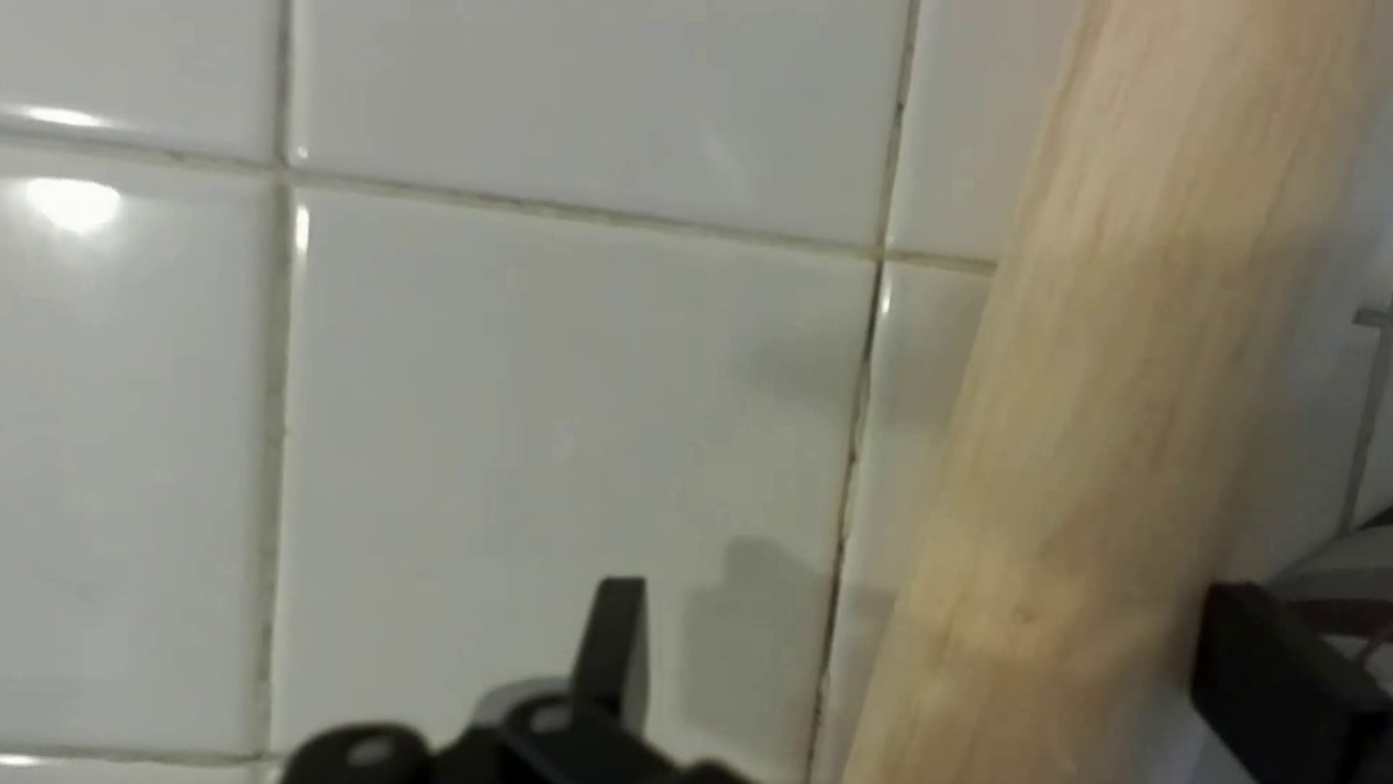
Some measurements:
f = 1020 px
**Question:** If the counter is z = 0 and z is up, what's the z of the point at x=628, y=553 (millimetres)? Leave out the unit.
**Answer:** 0

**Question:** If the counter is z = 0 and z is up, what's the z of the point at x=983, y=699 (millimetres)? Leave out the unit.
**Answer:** 56

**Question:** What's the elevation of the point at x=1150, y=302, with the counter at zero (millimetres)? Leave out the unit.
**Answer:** 63

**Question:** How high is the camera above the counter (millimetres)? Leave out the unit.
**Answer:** 200

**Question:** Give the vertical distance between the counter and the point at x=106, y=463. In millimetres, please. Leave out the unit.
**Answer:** 0

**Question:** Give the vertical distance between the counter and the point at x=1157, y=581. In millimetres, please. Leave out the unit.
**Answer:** 62

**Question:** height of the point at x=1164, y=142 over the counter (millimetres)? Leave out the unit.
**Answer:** 62

